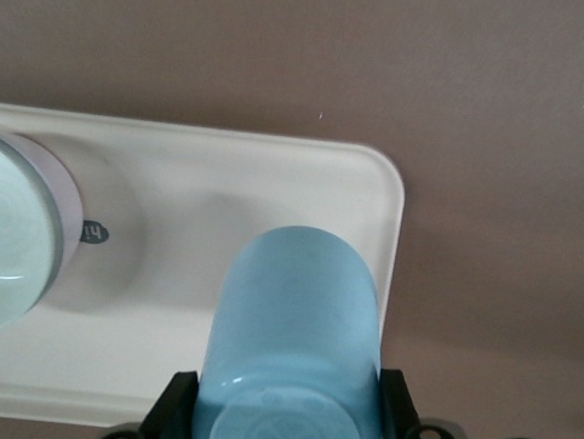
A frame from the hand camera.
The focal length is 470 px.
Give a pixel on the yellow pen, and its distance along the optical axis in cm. There isn't a yellow pen in this view.
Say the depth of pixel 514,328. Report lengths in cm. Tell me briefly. The depth is 32.1 cm.
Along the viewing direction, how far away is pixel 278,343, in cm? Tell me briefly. Its depth is about 13.7 cm.
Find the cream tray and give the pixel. 327,178
